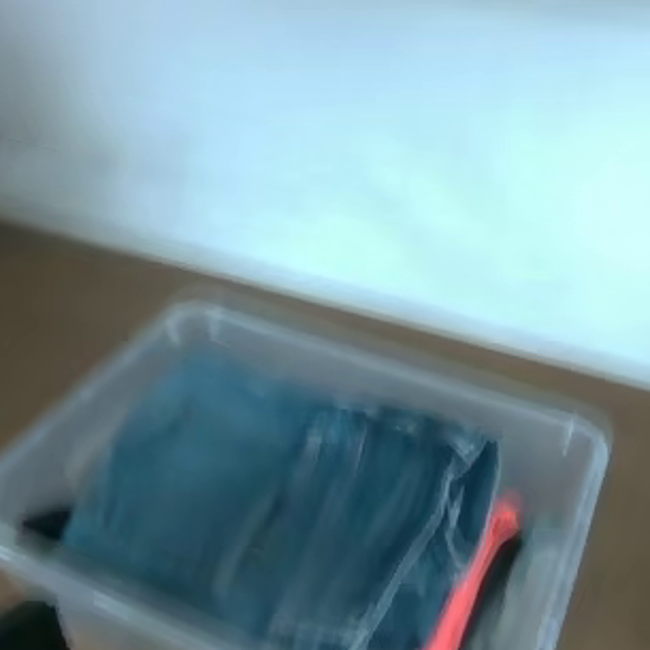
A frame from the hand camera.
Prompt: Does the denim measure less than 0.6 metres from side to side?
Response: Yep

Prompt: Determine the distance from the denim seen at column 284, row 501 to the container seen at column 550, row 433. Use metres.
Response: 0.213 metres

